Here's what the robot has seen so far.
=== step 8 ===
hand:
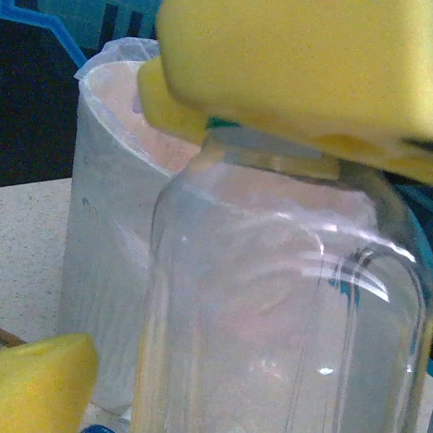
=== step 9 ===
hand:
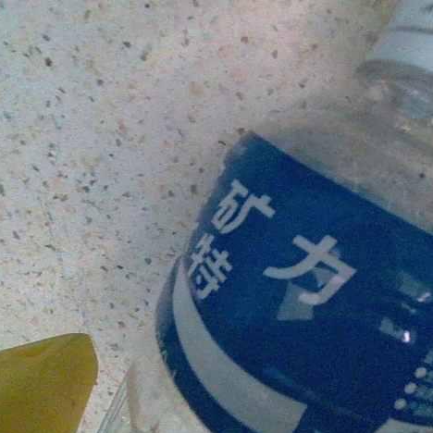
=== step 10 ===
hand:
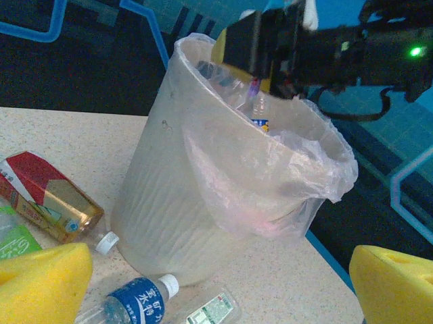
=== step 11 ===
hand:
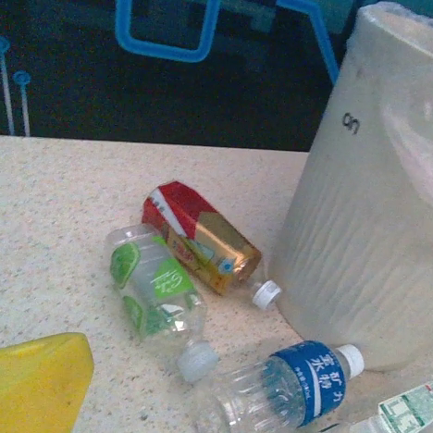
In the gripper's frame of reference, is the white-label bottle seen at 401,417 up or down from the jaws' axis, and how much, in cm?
20.7 centimeters down.
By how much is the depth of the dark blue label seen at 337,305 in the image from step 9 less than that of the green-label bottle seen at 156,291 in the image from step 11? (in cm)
27.0 centimeters.
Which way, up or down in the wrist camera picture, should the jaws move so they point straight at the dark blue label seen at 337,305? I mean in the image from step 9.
Up.
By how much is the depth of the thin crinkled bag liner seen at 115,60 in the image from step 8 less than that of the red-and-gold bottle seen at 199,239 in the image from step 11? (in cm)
7.5 centimeters.
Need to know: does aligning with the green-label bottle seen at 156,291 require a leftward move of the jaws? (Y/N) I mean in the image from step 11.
Y.
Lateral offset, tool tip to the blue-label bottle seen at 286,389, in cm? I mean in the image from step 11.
1.6 centimeters to the right.
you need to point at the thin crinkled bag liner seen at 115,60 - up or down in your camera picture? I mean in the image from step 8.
Up.
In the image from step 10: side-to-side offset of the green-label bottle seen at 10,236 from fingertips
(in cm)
23.1 centimeters to the left.
